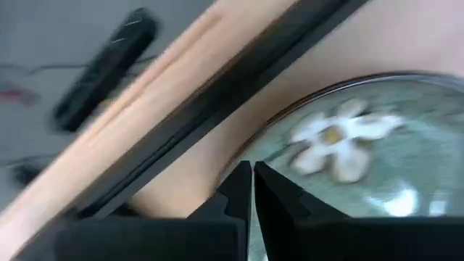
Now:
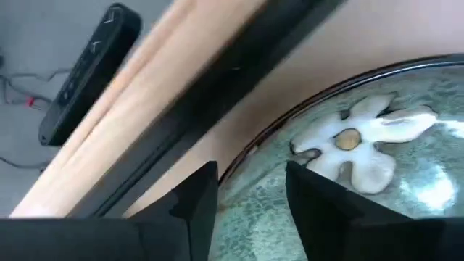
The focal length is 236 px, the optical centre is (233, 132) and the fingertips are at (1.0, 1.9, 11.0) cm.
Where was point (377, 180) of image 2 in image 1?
[354, 170]
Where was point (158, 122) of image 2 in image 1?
[174, 115]
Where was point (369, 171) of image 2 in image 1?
[348, 163]
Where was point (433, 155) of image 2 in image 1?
[399, 151]
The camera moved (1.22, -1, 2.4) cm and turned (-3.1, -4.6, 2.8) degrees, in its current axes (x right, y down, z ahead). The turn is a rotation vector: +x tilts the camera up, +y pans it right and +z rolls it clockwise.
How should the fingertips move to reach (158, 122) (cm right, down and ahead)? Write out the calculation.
In image 1: (174, 115)
Lens distortion: small
Without the rotation = (174, 115) rotated by (3.1, 4.6, -2.8) degrees = (192, 105)
Parallax in x = 192 − 158 = 34 px
Pixels from centre = 192 − 233 = -41 px
Depth = (focal length × move right − pixels from centre × move ahead) / parallax = (236 × 1.22 − (-41) × 2.4) / 34 = (287.92 − (-98.4)) / 34 = 386.32 / 34 = 11.4 cm
Right of the camera = (x − centre x) × depth / focal length = (158 − 233) × 11.4 / 236 = -3.6 cm
Down from the camera = (y − centre y) × depth / focal length = (122 − 132) × 11.4 / 236 = -0.5 cm
From the fingertips = (right, down, depth) − fingertips = (-3.6, -0.5, 11.4) − (1.0, 1.9, 11.0) = (-4.6, -2.4, 0.4) cm
Between the fingers? no
